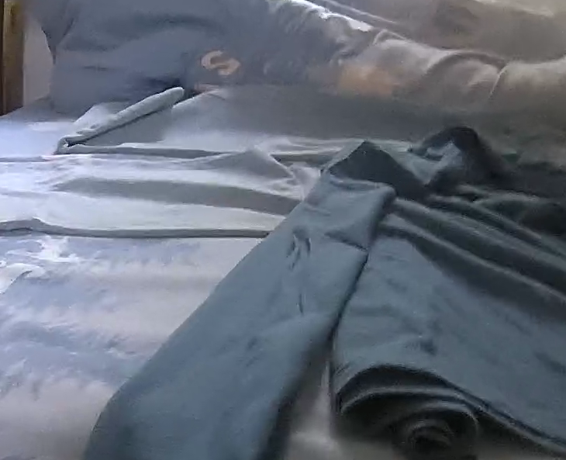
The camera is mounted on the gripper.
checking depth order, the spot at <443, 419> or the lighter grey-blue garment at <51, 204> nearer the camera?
spot at <443, 419>
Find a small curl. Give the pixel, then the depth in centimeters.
<432, 430>, 20.0 centimetres
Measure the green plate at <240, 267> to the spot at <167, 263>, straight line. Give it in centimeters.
no green plate visible
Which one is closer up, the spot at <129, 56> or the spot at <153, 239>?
spot at <153, 239>
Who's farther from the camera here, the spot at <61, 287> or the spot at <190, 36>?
spot at <190, 36>
